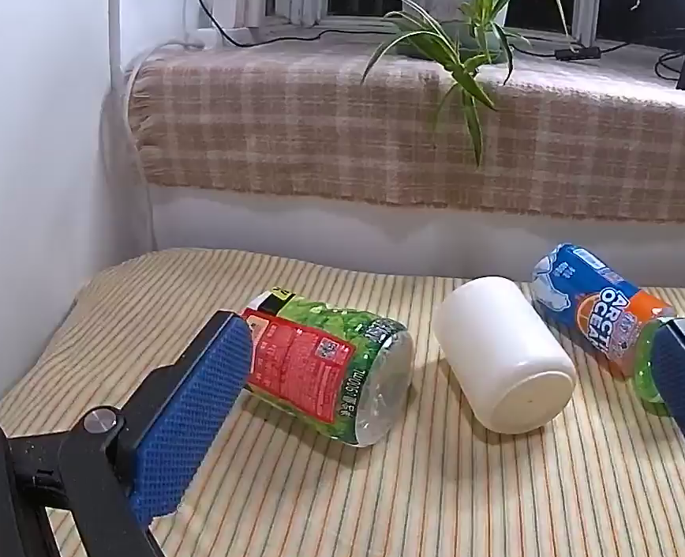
**Question:** Am I right that the point at (271, 159) is closer to the camera than the point at (650, 460), or not? Answer yes or no.
**Answer:** No.

**Question:** Is it more than 50 inches from the camera to the point at (96, 216)? Answer yes or no.
**Answer:** No.

**Question:** Which is the far one, the point at (175, 530) or the point at (381, 187)?
**Answer:** point at (381, 187)

**Question:** what is distance of the point at (455, 86) to the camera
[inches] Number only.
**Answer:** 15.4

